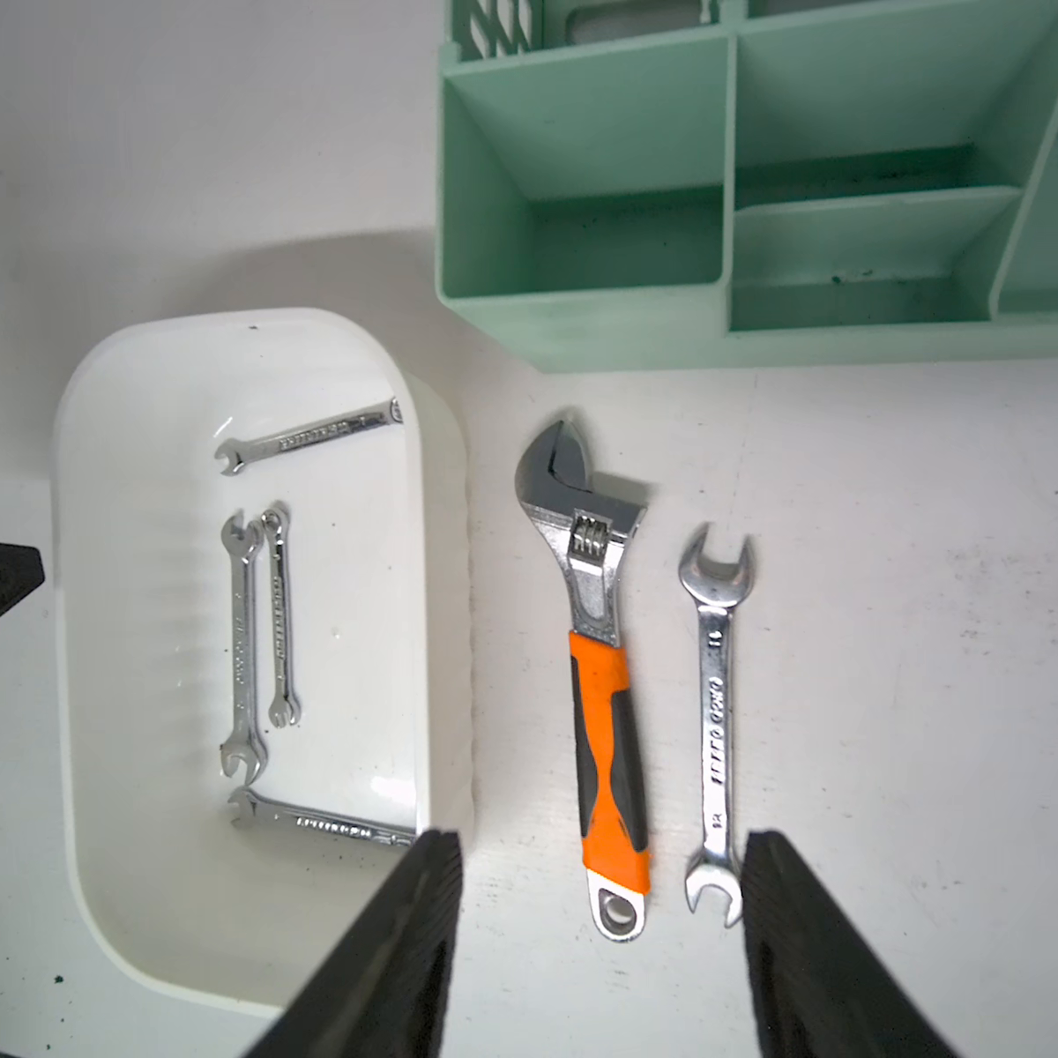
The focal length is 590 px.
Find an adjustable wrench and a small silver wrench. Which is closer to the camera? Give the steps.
Adjustable wrench: at (587, 523), depth ≈ 24.1 cm
Small silver wrench: at (276, 519), depth ≈ 28.4 cm
Depths: 24.1 < 28.4
Closer: adjustable wrench
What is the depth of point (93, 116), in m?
0.30
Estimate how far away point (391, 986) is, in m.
0.07
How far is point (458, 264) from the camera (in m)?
0.18
